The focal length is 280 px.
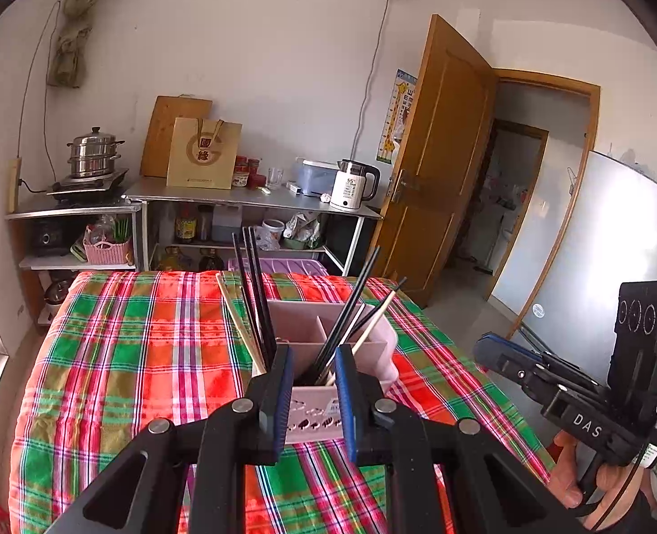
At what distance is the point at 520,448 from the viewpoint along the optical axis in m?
0.297

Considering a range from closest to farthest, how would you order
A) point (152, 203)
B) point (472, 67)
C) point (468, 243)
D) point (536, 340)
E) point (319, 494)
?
point (319, 494)
point (536, 340)
point (152, 203)
point (472, 67)
point (468, 243)

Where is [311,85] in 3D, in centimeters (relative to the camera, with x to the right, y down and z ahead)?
(-8.4, -104.0, 133.3)

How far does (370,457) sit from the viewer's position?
60mm

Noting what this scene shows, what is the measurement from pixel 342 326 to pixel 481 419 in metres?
0.321

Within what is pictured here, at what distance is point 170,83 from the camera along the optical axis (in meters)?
1.023

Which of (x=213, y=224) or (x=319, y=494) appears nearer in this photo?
(x=319, y=494)

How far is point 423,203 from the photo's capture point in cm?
152.0

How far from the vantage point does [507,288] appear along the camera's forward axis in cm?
250.6

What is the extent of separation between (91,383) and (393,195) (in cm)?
140.5

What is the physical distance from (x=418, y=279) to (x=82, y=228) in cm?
203.1

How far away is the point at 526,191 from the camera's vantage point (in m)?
2.851

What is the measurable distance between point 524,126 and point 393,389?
10.384ft

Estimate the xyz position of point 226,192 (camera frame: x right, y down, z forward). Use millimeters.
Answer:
(-452, -337, 1145)

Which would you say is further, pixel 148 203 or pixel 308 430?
pixel 148 203

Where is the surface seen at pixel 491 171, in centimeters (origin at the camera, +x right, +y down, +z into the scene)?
(214.9, -127.0, 303.1)

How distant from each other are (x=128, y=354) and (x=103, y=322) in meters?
0.094

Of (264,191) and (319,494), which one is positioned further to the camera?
(264,191)

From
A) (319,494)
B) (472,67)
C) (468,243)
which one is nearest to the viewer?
(319,494)

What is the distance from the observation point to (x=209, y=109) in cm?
115.6

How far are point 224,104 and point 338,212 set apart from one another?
0.854 metres

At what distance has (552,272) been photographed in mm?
795

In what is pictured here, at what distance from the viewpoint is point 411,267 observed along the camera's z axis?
1768 millimetres
